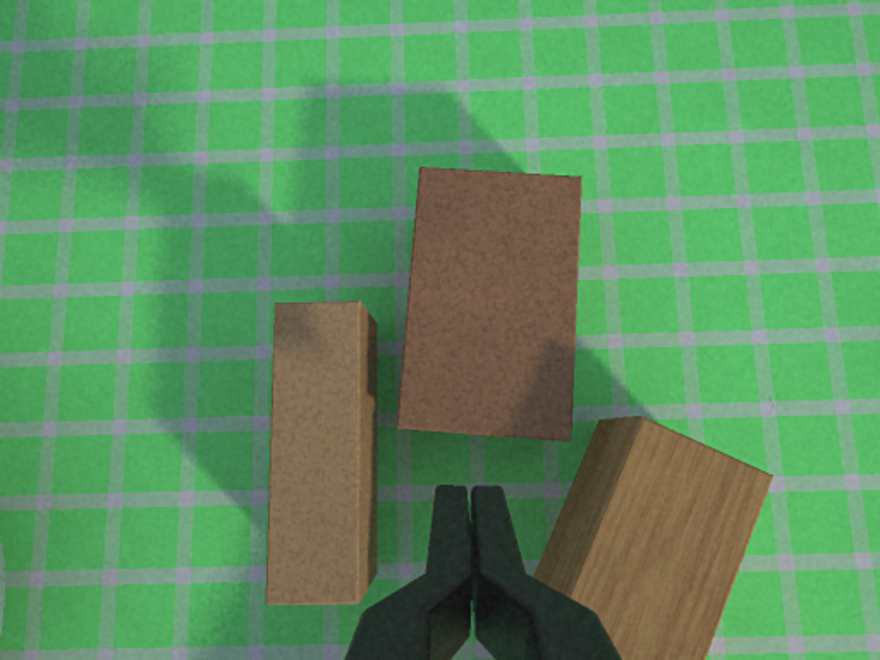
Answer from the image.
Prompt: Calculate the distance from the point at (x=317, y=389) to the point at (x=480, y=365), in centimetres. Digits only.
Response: 5.4

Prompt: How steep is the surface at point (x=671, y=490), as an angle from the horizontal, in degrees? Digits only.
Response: 0

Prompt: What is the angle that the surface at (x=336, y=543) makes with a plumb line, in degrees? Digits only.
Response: 90

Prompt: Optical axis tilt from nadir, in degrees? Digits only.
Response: 10

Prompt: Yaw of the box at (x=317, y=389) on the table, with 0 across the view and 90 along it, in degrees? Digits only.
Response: 89

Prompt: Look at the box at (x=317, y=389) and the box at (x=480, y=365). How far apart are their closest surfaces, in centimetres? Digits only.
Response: 1.1

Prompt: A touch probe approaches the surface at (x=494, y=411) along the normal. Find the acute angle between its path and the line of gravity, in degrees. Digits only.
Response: 0

